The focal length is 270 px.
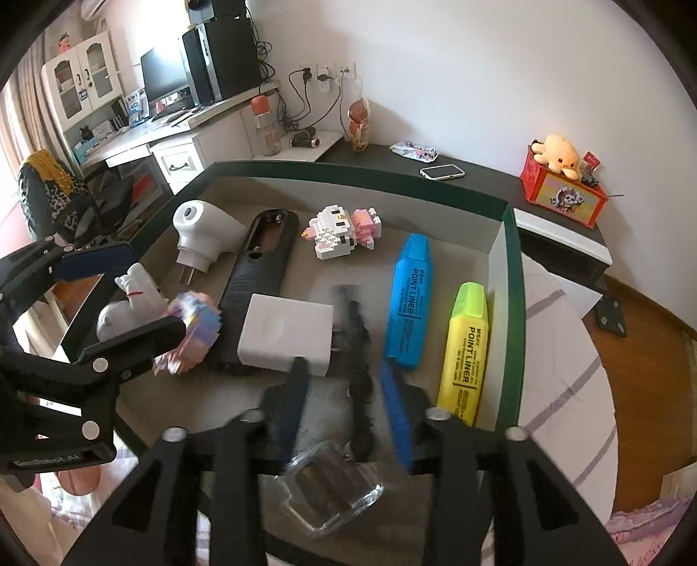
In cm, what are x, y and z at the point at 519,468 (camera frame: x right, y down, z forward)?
(4.7, 4.6, 4.9)

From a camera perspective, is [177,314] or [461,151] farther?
[461,151]

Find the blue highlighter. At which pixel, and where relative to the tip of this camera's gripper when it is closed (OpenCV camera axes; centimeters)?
(410, 296), offset (3.9, -3.8, 3.1)

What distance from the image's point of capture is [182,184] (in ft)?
2.756

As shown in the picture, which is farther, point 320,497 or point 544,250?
point 544,250

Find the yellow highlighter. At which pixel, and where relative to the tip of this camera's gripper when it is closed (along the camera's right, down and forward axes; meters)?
[466,348], offset (0.068, -0.008, 0.008)

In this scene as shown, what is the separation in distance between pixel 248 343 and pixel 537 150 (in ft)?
3.300

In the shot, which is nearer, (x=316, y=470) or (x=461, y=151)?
(x=316, y=470)

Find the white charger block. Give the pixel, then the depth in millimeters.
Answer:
(285, 333), 136 millimeters

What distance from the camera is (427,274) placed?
6.62 inches

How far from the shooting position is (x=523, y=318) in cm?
10.2

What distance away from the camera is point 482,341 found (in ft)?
0.454

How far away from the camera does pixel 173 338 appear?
0.103 metres

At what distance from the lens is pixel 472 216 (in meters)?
0.175

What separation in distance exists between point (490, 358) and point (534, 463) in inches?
3.34

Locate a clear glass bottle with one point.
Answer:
(331, 492)

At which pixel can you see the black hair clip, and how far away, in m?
[357,348], 0.152 m

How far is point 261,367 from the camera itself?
13.7cm

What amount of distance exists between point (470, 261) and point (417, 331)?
8.4 centimetres

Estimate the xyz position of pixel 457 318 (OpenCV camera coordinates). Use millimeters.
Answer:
(68, 12, 150)

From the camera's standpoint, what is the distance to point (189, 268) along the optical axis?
0.194 metres

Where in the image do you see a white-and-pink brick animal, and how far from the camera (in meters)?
(342, 233), 0.180 meters

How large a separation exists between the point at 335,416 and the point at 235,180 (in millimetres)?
225
